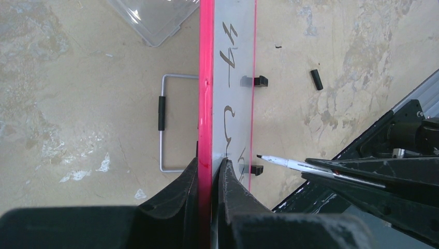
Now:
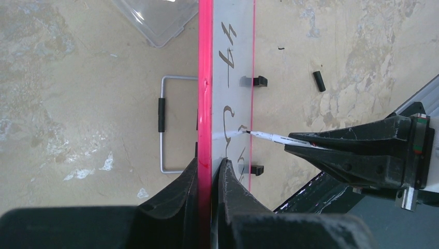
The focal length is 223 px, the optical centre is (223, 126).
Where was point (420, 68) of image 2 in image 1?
[416, 65]
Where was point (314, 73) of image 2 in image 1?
[311, 72]
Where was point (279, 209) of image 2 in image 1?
[277, 208]
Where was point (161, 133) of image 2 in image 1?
[161, 131]
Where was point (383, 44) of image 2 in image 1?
[380, 42]
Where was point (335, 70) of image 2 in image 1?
[333, 68]
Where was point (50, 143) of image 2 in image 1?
[46, 145]
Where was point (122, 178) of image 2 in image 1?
[119, 179]
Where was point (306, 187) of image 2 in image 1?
[304, 186]
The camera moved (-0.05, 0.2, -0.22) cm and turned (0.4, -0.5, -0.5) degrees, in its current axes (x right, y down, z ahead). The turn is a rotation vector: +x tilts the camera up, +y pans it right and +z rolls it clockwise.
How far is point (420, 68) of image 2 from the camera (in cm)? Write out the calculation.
Same point in image 1: (416, 65)
Lens distortion: small
With the camera's turn undone = (416, 65) rotated by (-0.4, 0.5, 0.5) degrees = (420, 68)
Shift in x = 420 - 420 = 0 px, too small to triangulate
Depth ~ 51.2 cm
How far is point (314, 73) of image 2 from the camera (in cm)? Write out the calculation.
Same point in image 1: (311, 72)
Lens distortion: small
With the camera's turn undone = (311, 72) rotated by (-0.4, 0.5, 0.5) degrees = (314, 74)
Shift in y = 74 - 73 = 1 px, too small to triangulate
Depth ~ 42.3 cm
